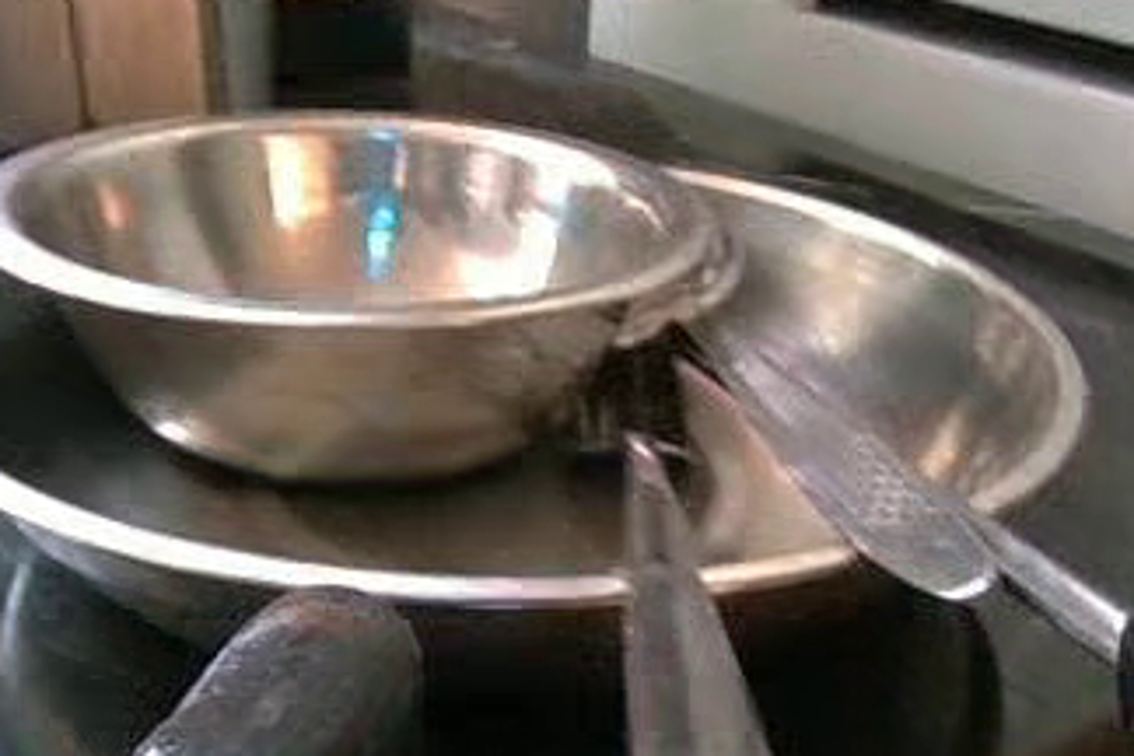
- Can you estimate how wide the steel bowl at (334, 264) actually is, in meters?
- It's about 0.107 meters across.
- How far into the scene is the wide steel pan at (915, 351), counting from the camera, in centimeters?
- Its depth is about 24.5 centimeters.
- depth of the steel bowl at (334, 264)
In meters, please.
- Estimated at 0.256 meters.
